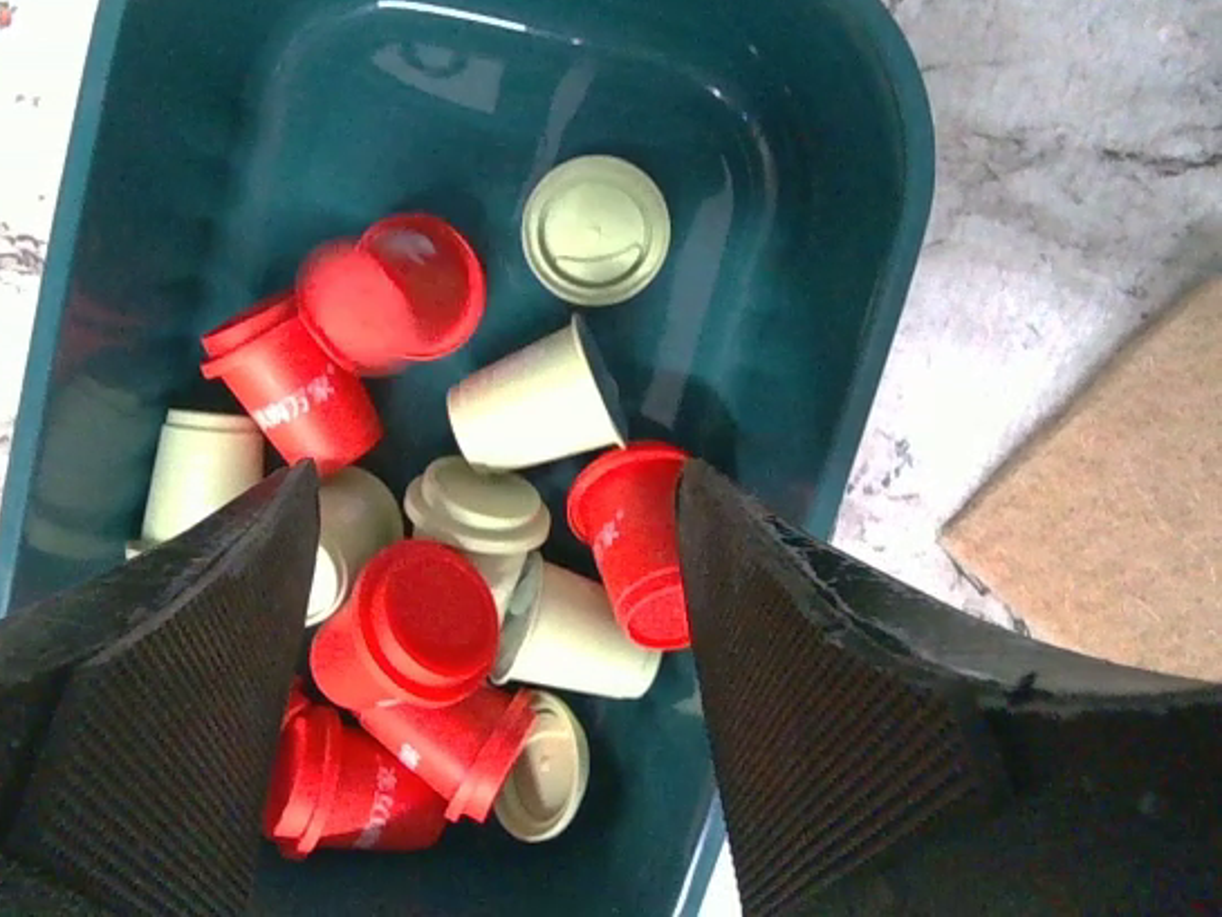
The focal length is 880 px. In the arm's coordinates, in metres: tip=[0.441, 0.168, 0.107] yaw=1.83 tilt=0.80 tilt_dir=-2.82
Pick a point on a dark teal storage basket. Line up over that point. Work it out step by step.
Dark teal storage basket: pixel (348, 32)
Where the gripper would land: (501, 440)
Offset right in the image ~ -0.040 m
Offset up in the image ~ 0.102 m
Image right, in the arm's axes = (cos(yaw), sin(yaw)) = (cos(1.83), sin(1.83)) = (-0.256, 0.967)
Image up, in the arm's axes = (-sin(yaw), cos(yaw)) = (-0.967, -0.256)
Move = offset right * image right + offset up * image up = -0.040 * (-0.256, 0.967) + 0.102 * (-0.967, -0.256) = (-0.088, -0.065) m
Goal = tip + move = (0.441, 0.168) + (-0.088, -0.065) = (0.353, 0.103) m
Distance to move = sqrt((-0.088)**2 + (-0.065)**2) = 0.109 m
Already lined up (within 0.02 m)? 0.109 >= 0.02, so no
